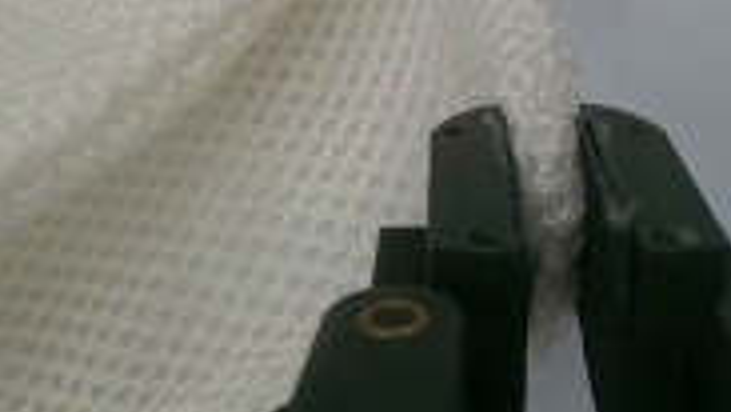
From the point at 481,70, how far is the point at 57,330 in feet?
0.224

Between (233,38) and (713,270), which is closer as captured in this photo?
(713,270)

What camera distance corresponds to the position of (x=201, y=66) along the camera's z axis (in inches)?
5.41

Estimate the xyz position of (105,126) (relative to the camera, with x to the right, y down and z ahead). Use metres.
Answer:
(-0.038, -0.012, 0.135)

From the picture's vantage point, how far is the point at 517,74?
10.3 centimetres

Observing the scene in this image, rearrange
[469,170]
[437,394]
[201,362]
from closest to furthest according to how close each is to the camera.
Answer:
[437,394] → [469,170] → [201,362]

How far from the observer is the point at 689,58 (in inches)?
5.44

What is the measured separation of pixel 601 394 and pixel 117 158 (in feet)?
0.273

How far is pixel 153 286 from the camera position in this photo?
0.415 ft

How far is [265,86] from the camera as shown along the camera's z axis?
0.137 m

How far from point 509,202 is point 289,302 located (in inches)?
1.81

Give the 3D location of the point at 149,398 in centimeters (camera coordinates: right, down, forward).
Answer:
(-2.7, 2.5, 11.9)

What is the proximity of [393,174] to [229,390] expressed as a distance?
3.5 cm

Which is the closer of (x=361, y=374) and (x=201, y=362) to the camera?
(x=361, y=374)

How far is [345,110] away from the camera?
13.0cm

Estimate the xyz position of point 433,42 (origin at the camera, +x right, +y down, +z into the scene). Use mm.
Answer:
(10, -24, 127)

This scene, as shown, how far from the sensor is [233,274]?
0.405 ft

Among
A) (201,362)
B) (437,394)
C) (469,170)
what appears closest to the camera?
(437,394)

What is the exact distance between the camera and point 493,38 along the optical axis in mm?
110

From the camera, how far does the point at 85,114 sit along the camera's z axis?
0.133 metres

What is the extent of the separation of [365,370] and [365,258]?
52 millimetres

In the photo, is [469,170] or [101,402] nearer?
[469,170]

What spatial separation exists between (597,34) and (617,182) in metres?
0.069
